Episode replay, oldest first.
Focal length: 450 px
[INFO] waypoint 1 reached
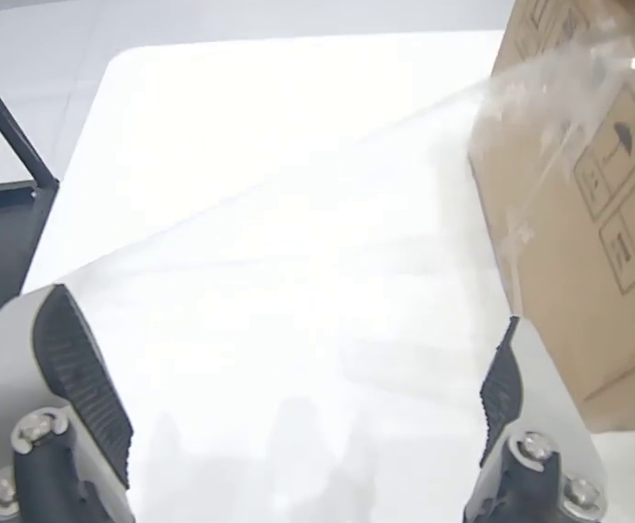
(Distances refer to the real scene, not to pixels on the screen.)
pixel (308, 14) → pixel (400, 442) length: 179 centimetres
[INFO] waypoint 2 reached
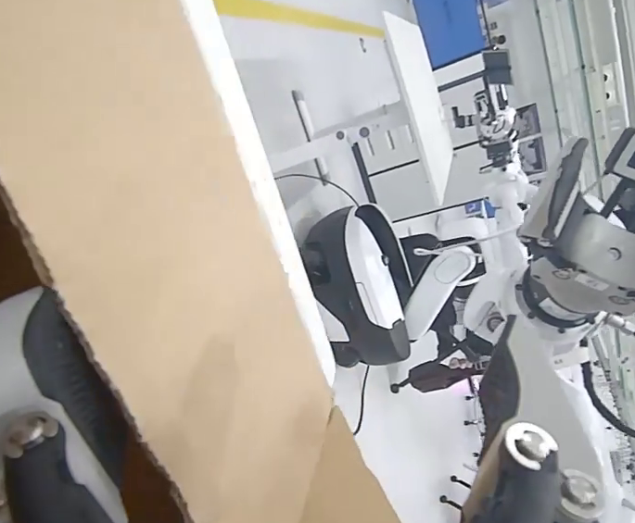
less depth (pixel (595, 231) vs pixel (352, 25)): Pixel (595, 231)
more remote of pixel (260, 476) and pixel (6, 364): Pixel (260, 476)
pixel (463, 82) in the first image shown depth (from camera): 44 centimetres
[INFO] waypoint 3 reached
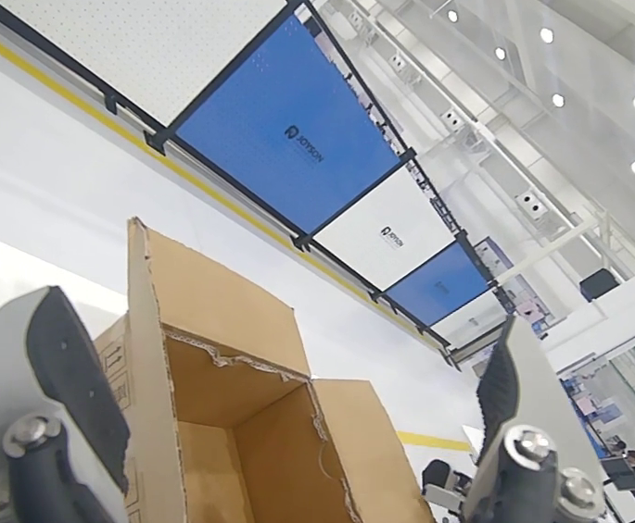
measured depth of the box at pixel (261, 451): 61 centimetres
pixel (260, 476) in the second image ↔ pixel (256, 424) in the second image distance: 2 centimetres
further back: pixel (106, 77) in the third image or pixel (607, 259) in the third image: Pixel (607, 259) in the third image
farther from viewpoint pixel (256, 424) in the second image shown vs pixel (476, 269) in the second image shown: Pixel (476, 269) in the second image shown
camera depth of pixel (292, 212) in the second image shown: 190 centimetres
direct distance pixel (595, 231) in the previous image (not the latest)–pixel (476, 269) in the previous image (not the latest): 167 centimetres
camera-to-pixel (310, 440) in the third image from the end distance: 25 centimetres
